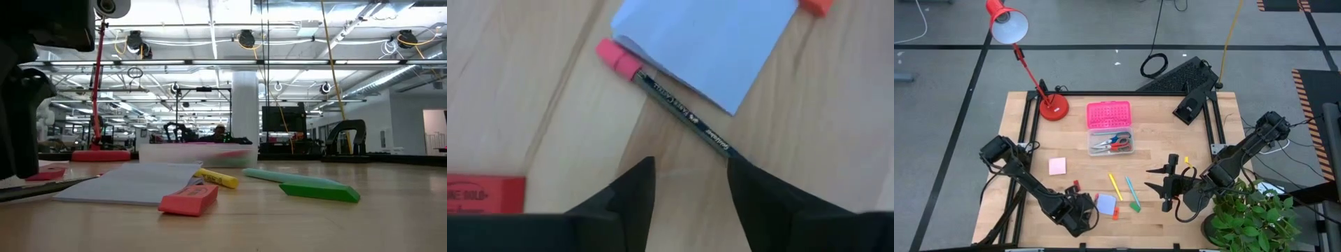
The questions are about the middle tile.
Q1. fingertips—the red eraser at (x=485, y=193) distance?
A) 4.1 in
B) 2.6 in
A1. A

